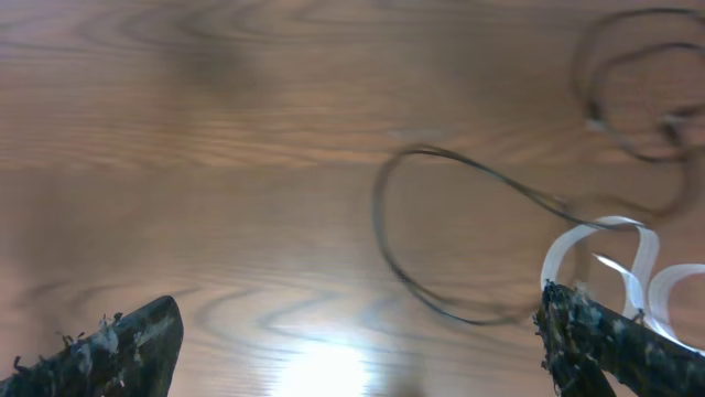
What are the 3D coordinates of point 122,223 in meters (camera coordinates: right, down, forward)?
(-0.354, 0.041, 0.555)

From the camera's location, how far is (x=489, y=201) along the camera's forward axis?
1.575 ft

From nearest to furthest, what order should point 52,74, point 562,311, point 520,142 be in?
point 562,311, point 520,142, point 52,74

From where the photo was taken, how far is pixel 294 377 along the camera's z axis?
0.480 meters

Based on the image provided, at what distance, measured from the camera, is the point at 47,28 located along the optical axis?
63.9 centimetres

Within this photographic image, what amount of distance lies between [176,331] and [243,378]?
0.461 m

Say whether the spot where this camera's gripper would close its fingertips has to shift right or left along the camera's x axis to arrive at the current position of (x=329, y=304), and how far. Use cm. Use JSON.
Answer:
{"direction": "left", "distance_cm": 2.6}

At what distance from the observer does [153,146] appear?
0.569 m

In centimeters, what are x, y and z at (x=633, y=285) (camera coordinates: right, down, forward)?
(35.3, 10.9, 43.8)

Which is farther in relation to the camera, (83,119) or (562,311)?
(83,119)

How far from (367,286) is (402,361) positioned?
105mm

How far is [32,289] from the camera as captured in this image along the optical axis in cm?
55.9

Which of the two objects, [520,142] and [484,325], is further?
[520,142]

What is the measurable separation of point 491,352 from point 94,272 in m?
0.589

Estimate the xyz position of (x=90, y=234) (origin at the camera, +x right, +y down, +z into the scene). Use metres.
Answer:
(-0.408, 0.059, 0.559)

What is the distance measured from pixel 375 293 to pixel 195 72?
450 mm

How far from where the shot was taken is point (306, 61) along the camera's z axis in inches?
21.82

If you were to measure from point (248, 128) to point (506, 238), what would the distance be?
15.89 inches

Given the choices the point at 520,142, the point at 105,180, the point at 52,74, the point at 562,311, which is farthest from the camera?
the point at 52,74

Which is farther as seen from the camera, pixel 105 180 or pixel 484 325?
pixel 105 180

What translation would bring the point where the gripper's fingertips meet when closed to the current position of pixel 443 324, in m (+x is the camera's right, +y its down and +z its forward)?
(0.123, 0.131, 0.369)

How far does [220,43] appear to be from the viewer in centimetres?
58.1

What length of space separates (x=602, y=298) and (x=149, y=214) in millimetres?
642

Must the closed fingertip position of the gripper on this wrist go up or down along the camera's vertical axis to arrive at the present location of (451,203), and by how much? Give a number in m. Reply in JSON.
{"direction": "up", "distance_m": 0.026}

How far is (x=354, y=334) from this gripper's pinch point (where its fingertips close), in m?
0.411

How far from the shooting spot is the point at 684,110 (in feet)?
1.518

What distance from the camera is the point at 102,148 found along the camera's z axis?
0.582m
